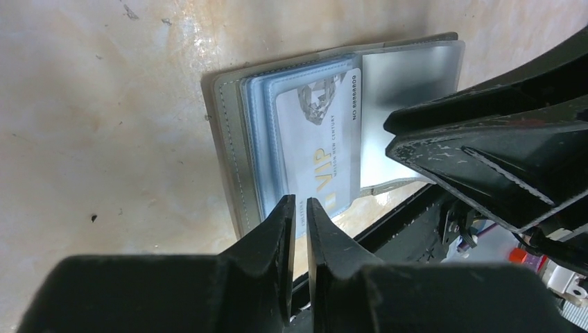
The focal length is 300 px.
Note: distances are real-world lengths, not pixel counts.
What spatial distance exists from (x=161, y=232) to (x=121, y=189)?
0.028 m

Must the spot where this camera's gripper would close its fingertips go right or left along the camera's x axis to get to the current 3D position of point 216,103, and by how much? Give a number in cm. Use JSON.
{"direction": "left", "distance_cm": 3.6}

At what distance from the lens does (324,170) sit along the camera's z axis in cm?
17.0

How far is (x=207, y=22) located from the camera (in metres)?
0.116

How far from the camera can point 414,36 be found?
0.647 feet

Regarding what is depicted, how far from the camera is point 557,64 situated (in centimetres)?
14.2

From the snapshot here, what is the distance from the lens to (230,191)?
5.97 inches

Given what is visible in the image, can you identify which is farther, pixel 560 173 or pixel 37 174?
pixel 560 173

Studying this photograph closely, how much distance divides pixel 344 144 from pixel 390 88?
4.2 cm

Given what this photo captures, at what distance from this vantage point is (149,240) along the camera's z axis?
13.4 centimetres

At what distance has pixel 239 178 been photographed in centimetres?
15.0

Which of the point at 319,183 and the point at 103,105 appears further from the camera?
the point at 319,183

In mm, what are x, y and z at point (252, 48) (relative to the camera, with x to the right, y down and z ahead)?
(-21, -52, 131)

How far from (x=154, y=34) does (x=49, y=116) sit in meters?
0.044

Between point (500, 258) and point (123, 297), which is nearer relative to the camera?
point (123, 297)

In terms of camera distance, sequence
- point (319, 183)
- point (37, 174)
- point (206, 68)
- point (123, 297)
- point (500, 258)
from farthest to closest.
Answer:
point (500, 258) → point (319, 183) → point (206, 68) → point (37, 174) → point (123, 297)

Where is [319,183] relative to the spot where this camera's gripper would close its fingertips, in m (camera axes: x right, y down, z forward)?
(0.012, -0.010, 0.022)

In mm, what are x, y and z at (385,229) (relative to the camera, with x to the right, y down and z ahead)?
(83, 60, 285)

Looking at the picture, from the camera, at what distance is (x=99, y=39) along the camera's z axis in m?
0.098

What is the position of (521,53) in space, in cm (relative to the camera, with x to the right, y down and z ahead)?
(24.0, -12.2, 31.9)

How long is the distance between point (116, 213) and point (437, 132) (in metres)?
0.147

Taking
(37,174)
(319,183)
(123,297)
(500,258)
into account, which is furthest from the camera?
(500,258)

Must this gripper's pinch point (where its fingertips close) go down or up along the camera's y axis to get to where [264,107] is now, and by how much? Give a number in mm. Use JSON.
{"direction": "up", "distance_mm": 46}

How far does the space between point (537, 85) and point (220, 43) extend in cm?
15.3

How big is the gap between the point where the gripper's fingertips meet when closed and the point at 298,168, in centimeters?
2.0

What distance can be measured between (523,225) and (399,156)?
0.071 metres

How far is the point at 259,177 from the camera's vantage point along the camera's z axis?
149 millimetres
